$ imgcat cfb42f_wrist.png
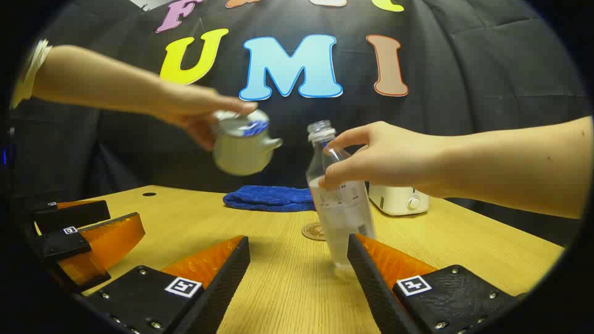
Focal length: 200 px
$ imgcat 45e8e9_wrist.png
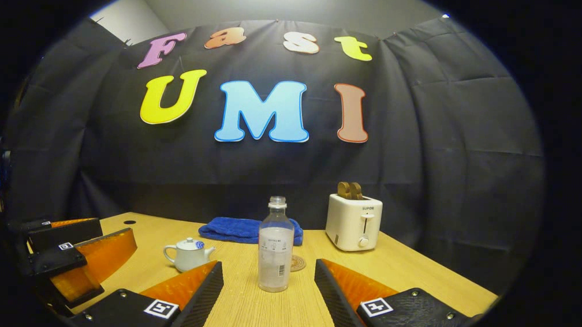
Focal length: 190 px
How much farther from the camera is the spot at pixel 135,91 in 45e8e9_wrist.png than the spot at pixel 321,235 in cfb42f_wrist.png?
24.7 cm
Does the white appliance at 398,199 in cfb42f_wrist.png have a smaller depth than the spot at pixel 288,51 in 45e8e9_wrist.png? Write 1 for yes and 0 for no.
1
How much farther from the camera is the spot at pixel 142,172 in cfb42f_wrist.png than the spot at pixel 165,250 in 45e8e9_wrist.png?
35.3 cm
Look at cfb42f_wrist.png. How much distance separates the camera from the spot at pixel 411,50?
56.5 cm
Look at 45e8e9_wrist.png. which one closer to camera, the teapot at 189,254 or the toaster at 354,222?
The teapot
